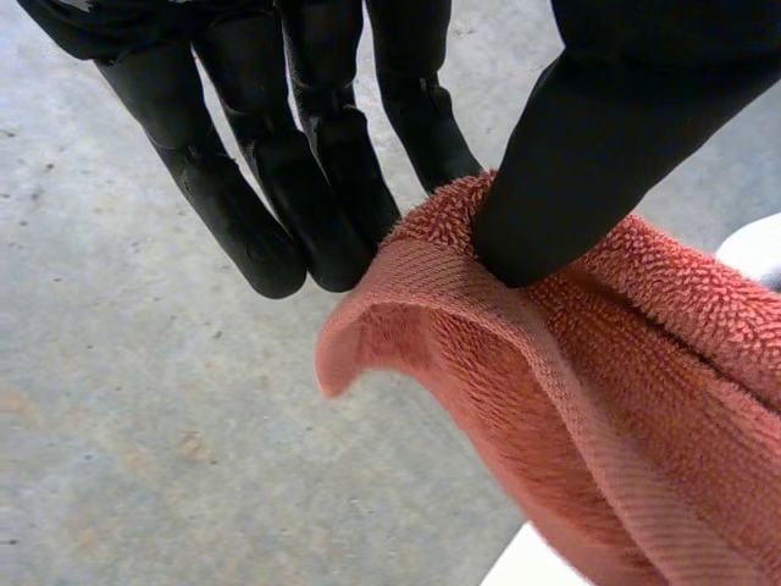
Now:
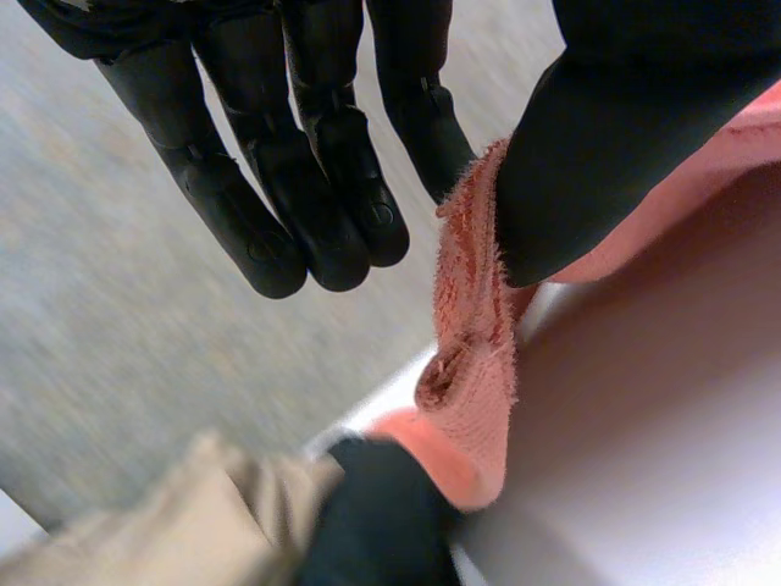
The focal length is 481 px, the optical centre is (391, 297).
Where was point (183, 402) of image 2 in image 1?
out of view
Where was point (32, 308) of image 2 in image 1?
out of view
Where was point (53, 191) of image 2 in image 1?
[138, 503]
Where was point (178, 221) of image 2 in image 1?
[248, 505]
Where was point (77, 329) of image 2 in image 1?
out of view
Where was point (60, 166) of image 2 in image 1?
[143, 479]
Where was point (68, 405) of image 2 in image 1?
out of view
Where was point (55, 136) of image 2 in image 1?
[138, 453]
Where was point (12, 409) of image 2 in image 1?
out of view
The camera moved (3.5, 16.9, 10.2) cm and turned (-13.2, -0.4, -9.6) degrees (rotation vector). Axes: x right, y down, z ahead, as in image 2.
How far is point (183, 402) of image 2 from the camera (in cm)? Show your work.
Same point in image 1: out of view, so can't triangulate
Estimated depth: about 55.2 cm
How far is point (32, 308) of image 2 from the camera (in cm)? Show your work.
Same point in image 1: out of view, so can't triangulate
Estimated depth: about 50.4 cm
